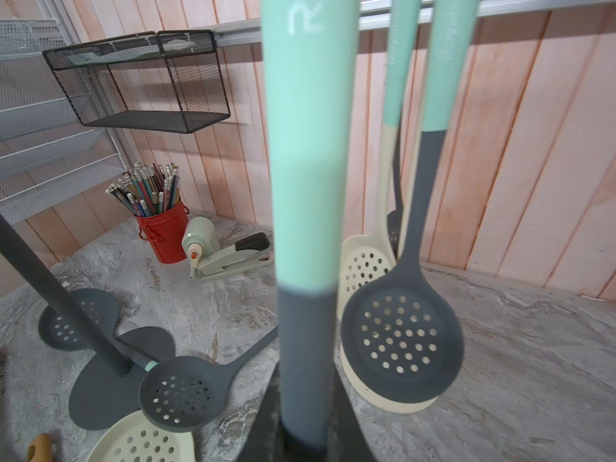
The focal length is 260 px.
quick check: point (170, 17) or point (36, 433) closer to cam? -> Point (36, 433).
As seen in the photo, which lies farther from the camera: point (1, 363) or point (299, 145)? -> Point (1, 363).
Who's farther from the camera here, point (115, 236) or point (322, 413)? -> Point (115, 236).
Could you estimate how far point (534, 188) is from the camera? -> Roughly 15.0 inches.
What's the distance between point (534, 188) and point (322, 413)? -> Roughly 18.5 inches.
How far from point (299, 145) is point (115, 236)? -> Roughly 32.8 inches.
